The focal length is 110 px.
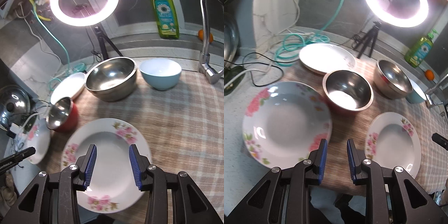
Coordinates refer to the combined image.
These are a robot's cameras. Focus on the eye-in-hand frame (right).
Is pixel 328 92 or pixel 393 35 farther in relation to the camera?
pixel 393 35

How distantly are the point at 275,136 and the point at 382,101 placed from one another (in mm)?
296

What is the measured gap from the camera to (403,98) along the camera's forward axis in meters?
0.34

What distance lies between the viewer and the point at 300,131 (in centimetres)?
20.0

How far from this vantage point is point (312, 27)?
0.43 m

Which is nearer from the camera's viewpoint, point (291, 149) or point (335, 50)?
point (291, 149)

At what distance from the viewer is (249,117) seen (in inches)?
6.21

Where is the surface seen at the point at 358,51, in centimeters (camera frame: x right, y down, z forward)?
(11.8, -31.4, 48.2)

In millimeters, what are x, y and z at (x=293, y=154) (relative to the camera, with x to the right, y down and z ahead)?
(-77, 75, 167)

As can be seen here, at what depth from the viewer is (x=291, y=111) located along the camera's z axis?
21.1cm

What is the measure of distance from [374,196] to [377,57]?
1.905ft

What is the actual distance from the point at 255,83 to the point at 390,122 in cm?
40.3

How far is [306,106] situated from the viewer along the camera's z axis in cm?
21.4

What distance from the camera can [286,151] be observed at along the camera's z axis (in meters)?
0.17

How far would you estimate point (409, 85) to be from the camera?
0.949ft

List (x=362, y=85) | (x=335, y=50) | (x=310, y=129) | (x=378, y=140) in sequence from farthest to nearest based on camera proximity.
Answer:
(x=335, y=50) > (x=362, y=85) > (x=378, y=140) > (x=310, y=129)

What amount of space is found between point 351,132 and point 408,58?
0.53m
